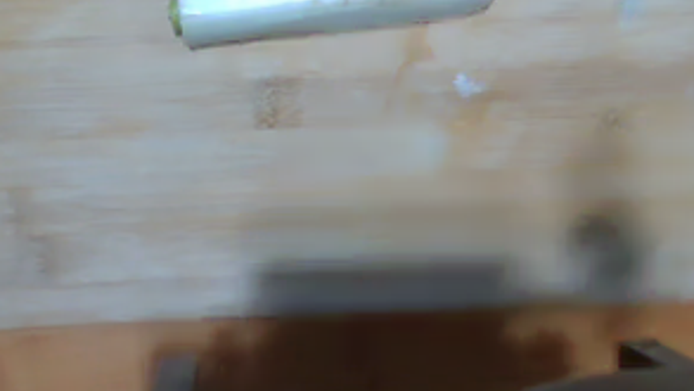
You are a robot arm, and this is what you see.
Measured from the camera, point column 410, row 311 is 42.8 centimeters away.
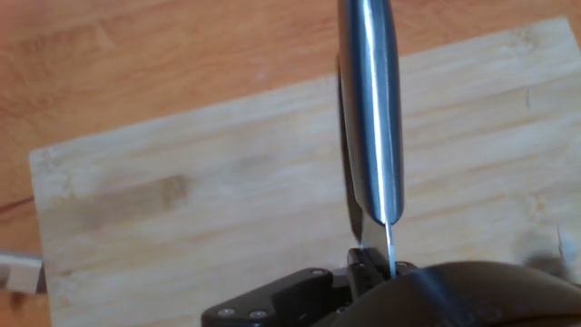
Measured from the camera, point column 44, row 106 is 27.3 centimeters away.
